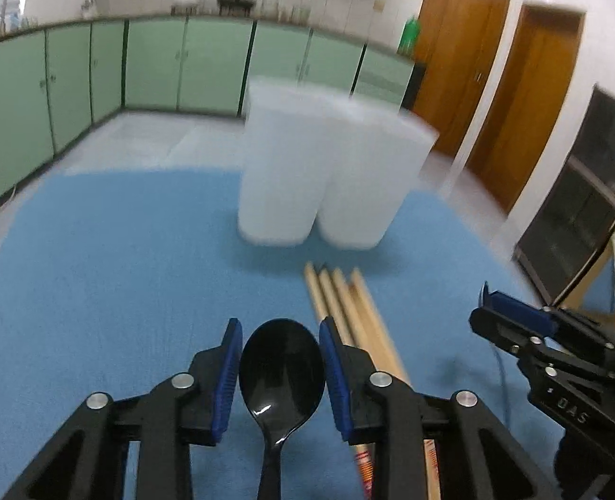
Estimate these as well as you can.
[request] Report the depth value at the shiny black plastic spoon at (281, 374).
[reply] Approximately 11.4 cm.
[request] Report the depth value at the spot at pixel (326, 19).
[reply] Approximately 177.1 cm.
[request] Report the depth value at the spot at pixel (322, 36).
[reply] Approximately 148.2 cm.
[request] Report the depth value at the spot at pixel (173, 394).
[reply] Approximately 6.4 cm.
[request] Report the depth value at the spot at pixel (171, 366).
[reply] Approximately 14.4 cm.
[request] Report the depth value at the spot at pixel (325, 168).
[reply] Approximately 20.5 cm.
